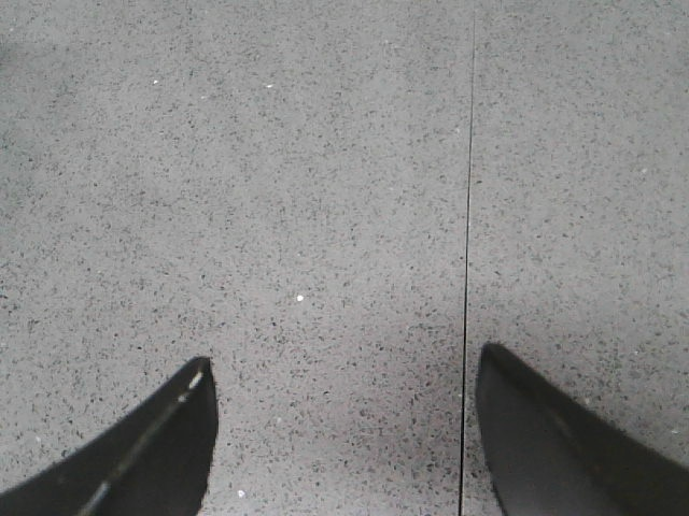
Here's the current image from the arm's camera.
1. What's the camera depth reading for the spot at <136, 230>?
380 millimeters
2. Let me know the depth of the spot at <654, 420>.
292 millimeters
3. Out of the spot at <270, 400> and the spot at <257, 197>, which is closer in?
The spot at <270, 400>
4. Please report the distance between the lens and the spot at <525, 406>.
88 millimeters
